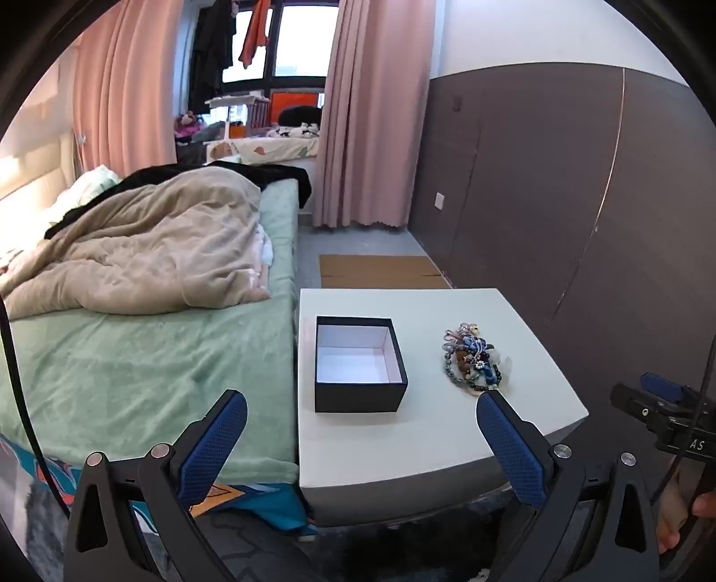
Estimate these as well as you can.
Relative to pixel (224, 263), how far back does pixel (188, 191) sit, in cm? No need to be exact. 11 cm.
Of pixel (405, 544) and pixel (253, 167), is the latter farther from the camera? Yep.
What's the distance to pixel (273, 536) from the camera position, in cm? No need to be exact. 24 cm.
